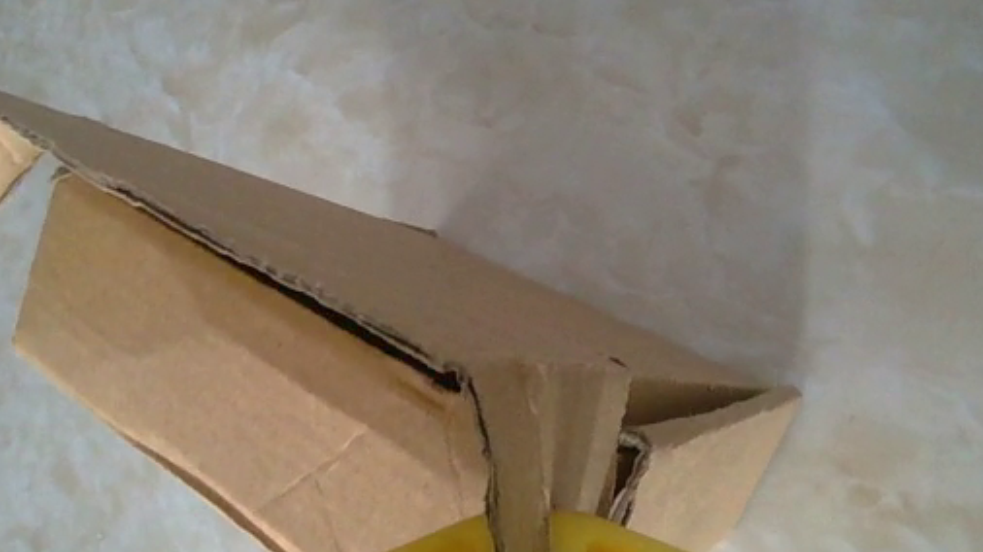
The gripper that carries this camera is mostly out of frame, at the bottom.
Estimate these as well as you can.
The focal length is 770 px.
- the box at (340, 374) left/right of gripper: left
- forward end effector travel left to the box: 3.8 cm
